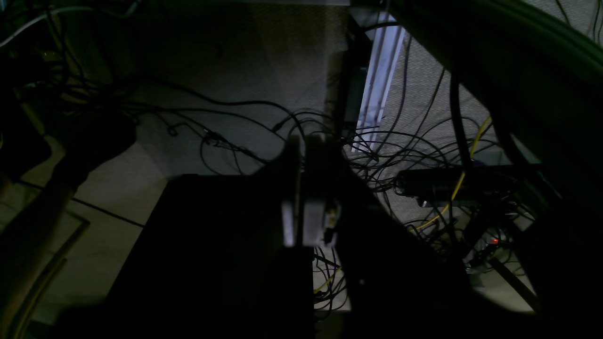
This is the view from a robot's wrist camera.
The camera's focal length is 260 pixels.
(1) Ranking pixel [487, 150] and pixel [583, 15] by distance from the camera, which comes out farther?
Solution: Pixel [487, 150].
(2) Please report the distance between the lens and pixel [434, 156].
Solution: Roughly 80.5 centimetres.
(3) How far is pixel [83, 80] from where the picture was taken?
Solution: Roughly 65.8 centimetres.
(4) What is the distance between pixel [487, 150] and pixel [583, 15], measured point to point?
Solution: Roughly 38.9 centimetres.
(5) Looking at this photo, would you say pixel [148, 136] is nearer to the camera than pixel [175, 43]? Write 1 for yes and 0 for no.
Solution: 0
